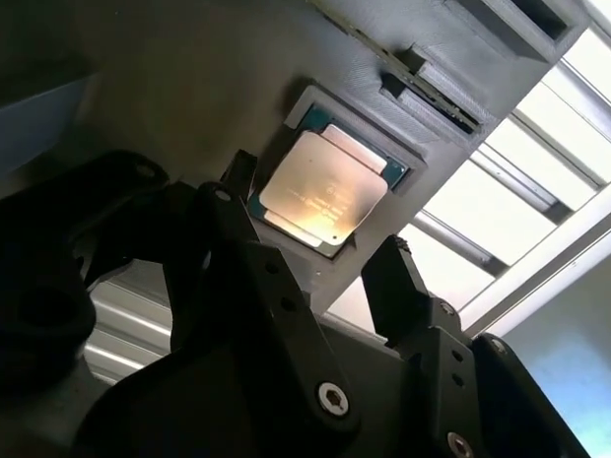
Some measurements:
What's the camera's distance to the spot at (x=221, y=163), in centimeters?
16.6 cm

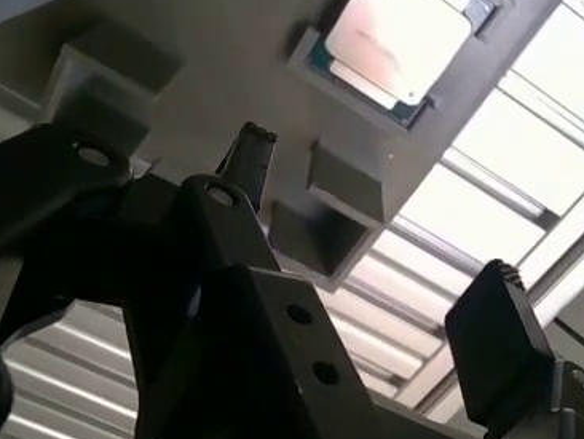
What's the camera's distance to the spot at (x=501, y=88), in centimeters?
25.4 cm

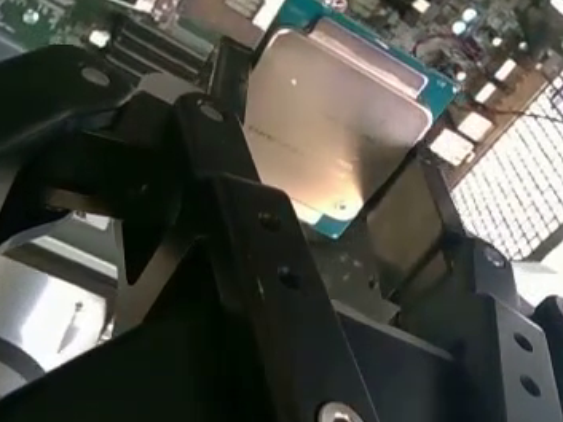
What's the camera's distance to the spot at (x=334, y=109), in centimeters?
13.5 cm

